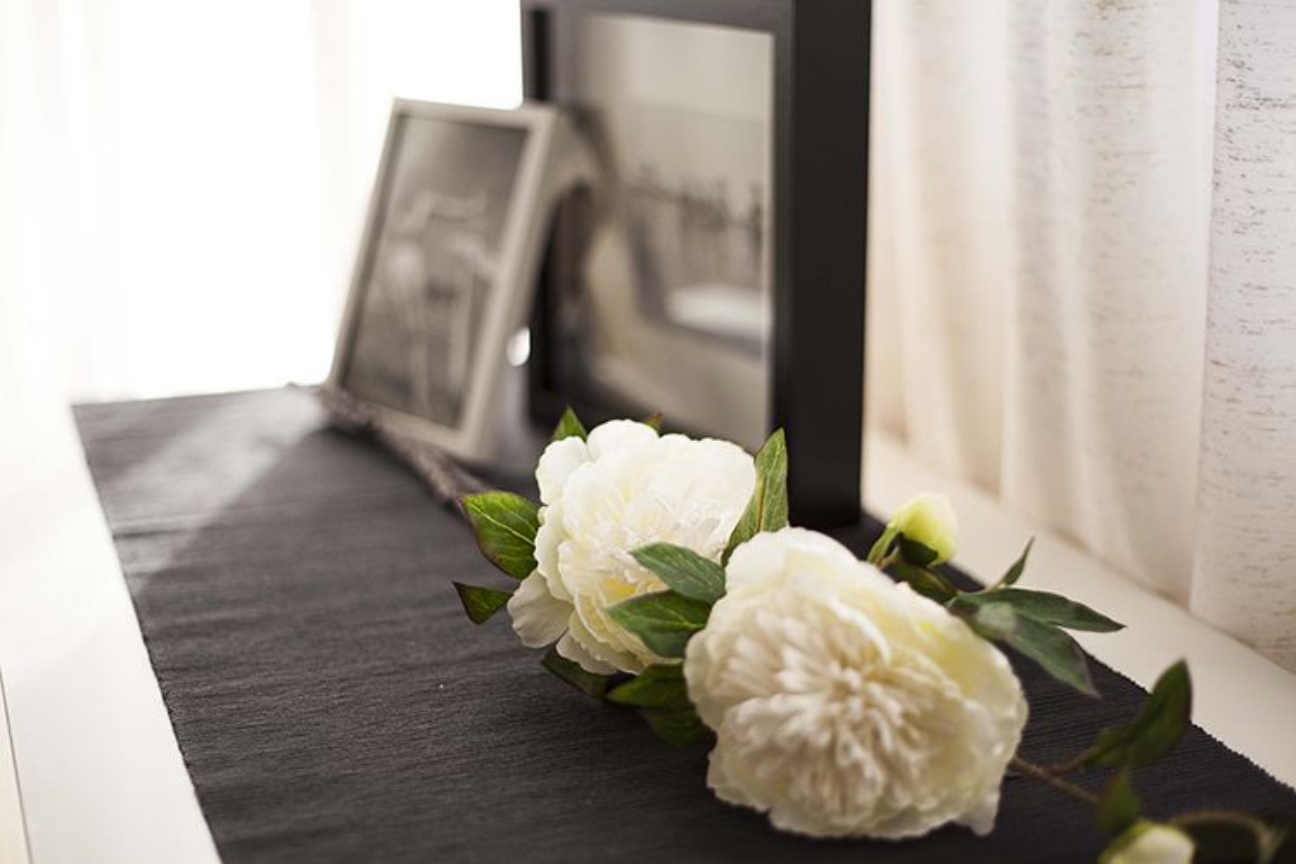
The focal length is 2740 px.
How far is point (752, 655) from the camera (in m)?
0.912
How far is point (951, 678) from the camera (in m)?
0.912
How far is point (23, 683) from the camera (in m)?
1.133
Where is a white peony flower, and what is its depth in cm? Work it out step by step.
Location: (847, 698)
Endpoints: (712, 612), (996, 792)
Size in the image = sqrt((996 - 712)^2 + (792 - 612)^2) = 336 px
Actual size ≈ 11.2 cm
Depth = focal length * actual size / size in the image = 2740 * 11.2 / 336 = 91.3 cm
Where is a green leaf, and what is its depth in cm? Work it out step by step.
Location: (1046, 609)
Endpoints: (959, 598), (1124, 626)
Size in the image = sqrt((1124 - 959)^2 + (626 - 598)^2) = 167 px
Actual size ≈ 5.8 cm
Depth = focal length * actual size / size in the image = 2740 * 5.8 / 167 = 95.2 cm
